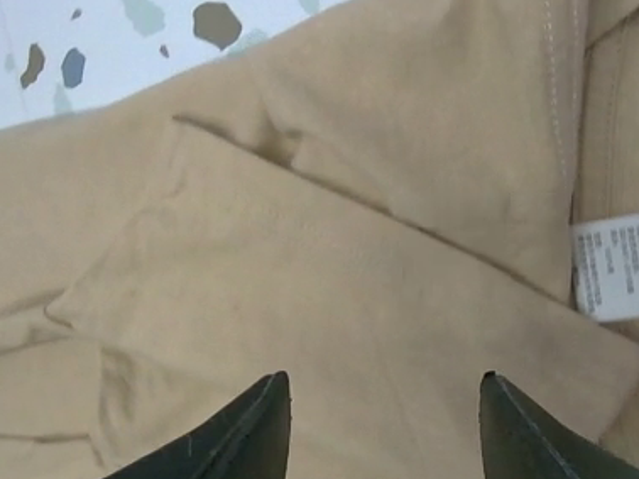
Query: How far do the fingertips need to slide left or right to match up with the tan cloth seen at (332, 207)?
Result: left: 19mm
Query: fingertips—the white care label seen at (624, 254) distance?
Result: 100mm
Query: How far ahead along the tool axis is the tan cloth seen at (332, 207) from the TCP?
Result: 99mm
